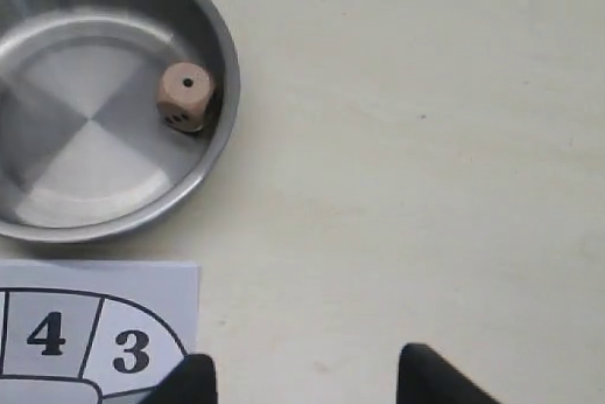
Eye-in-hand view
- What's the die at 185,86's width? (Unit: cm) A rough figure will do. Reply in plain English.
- The estimated width of the die at 185,86 is 3 cm.
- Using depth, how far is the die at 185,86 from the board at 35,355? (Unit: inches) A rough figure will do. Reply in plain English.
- The die at 185,86 and the board at 35,355 are 7 in apart.
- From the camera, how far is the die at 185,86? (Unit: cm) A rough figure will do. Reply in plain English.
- The distance from the camera to the die at 185,86 is 33 cm.
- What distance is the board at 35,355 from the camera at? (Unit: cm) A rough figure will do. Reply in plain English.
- The distance from the camera to the board at 35,355 is 31 cm.
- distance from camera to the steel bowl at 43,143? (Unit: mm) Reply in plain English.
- The steel bowl at 43,143 is at a depth of 341 mm.
